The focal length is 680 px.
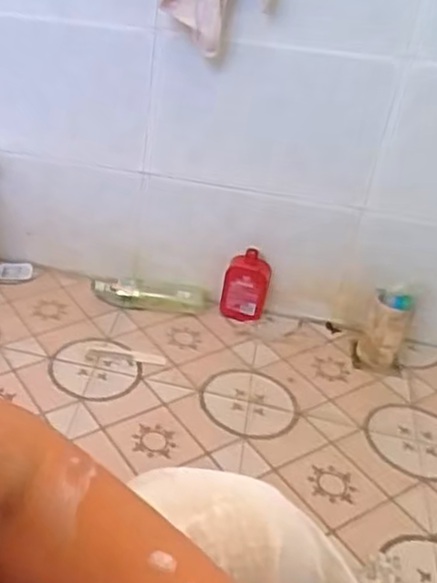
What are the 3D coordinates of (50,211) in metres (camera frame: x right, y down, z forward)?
(-0.369, -0.177, 1.439)

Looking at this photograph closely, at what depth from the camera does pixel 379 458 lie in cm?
121.7

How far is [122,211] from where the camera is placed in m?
1.44

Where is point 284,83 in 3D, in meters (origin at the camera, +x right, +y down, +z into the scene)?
(0.114, -0.377, 1.236)

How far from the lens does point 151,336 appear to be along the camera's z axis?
1.38 metres

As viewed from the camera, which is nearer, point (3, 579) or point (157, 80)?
point (3, 579)

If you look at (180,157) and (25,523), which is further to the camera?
(180,157)

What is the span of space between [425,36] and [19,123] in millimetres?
776

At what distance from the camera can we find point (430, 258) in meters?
1.38

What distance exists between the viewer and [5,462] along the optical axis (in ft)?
1.12

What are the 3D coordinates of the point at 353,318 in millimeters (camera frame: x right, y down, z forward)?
(270, 53, 1464)

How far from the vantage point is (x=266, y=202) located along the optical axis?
137.9 cm

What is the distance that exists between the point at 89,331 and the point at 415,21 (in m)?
0.81

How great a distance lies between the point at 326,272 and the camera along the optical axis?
1.43 metres

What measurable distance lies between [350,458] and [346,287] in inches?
14.68

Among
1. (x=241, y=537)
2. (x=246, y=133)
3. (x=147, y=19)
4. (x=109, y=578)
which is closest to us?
(x=109, y=578)

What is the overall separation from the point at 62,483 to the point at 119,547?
0.145ft

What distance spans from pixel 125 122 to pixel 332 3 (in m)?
0.43

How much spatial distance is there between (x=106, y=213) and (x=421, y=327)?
688 mm

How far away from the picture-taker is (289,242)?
1.41 m

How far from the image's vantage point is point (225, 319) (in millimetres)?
1454

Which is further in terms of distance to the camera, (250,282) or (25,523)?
(250,282)

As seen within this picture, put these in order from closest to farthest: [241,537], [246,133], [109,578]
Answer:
[109,578] < [241,537] < [246,133]
